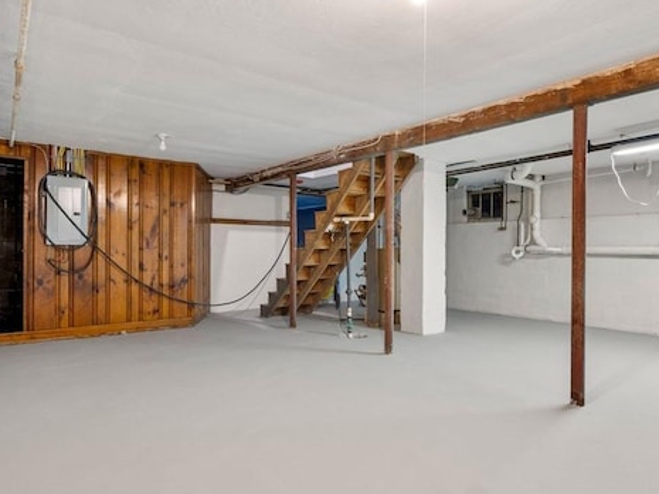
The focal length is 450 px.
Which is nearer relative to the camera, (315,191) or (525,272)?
(525,272)

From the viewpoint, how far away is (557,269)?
601cm

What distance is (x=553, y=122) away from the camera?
147 inches

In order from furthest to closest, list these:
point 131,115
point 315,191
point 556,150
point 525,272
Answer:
point 315,191, point 525,272, point 556,150, point 131,115

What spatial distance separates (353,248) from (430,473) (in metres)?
4.10

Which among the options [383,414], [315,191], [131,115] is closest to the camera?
[383,414]

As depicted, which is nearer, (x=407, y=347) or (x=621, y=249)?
(x=407, y=347)

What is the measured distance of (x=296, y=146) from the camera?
4.90m

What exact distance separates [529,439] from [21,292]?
5333mm

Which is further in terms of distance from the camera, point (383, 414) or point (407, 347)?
point (407, 347)

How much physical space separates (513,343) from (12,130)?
522cm

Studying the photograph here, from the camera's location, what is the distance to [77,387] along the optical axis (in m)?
3.28

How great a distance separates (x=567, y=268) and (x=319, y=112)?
416cm

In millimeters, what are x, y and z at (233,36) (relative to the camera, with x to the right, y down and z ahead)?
(-483, -1077, 2406)

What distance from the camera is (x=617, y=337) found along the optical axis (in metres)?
4.76

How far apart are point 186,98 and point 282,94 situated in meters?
0.73

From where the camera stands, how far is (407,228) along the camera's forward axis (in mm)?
5211

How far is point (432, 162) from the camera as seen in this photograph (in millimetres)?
5112

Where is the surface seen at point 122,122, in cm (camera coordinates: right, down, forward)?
(-176, -107, 411)

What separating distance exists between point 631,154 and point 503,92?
2574mm

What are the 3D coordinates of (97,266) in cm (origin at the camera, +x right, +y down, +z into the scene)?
(-261, 23, 540)

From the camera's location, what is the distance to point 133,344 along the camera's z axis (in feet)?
15.5

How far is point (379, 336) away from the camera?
4.95 metres
